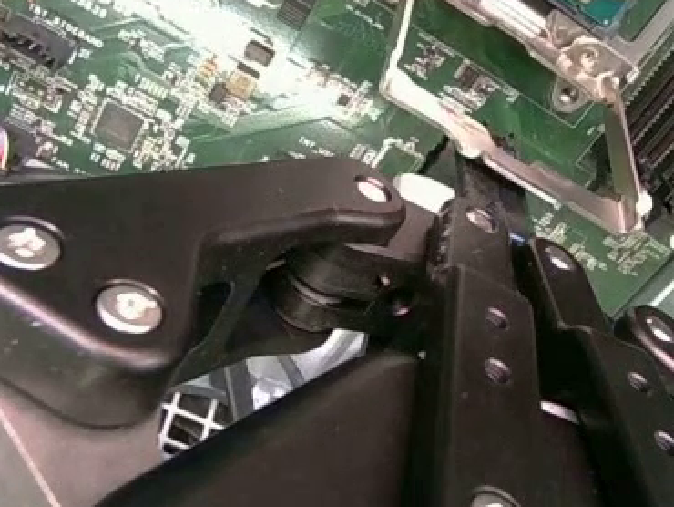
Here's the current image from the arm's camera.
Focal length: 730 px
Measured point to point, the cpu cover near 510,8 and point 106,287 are 14 centimeters apart.
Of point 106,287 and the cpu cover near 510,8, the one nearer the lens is point 106,287.
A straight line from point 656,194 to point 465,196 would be 9 centimeters long.
